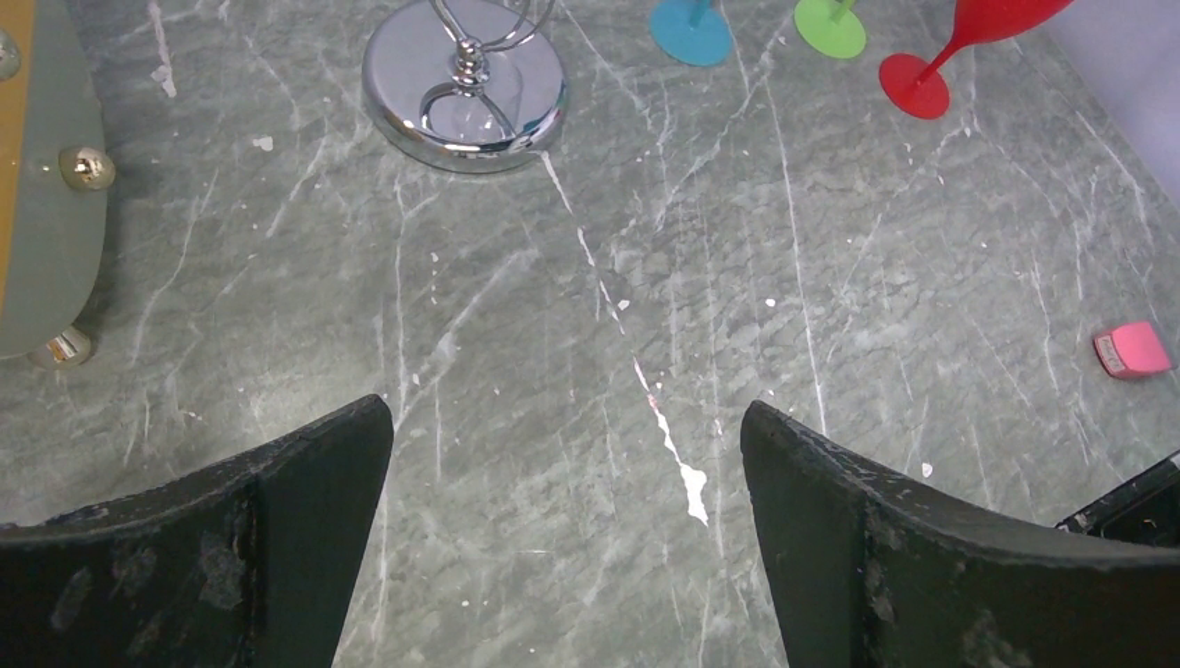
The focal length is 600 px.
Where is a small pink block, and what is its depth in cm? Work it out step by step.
Position in the image: (1129, 347)
Edge pixels: (1103, 364), (1161, 341)
Span in the image = sqrt((1161 - 1103)^2 + (364 - 341)^2) = 62 px
Physical span ≈ 5.0 cm
Depth = focal length * physical span / span in the image = 600 * 5.0 / 62 = 48.4 cm
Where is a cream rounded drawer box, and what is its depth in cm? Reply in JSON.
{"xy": [54, 163], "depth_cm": 28.7}
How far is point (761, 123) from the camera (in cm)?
49.7
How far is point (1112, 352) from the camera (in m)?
0.48
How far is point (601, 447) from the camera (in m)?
0.37
